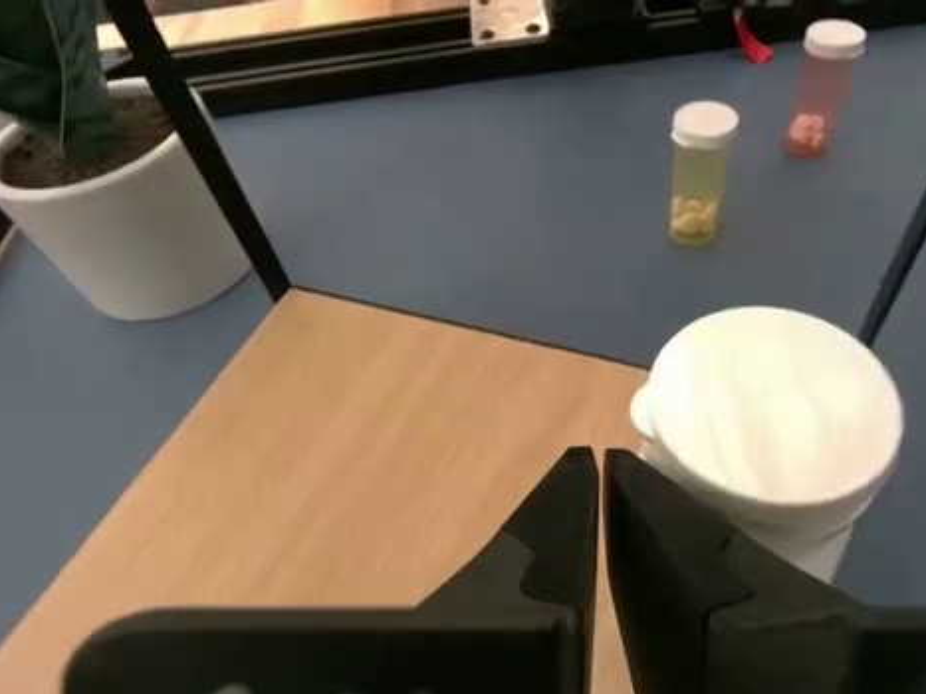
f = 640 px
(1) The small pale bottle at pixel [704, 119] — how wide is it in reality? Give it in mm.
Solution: ~23 millimetres
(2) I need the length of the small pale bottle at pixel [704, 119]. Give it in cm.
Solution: ~6.5 centimetres
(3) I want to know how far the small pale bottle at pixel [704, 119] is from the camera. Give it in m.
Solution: ~0.268 metres
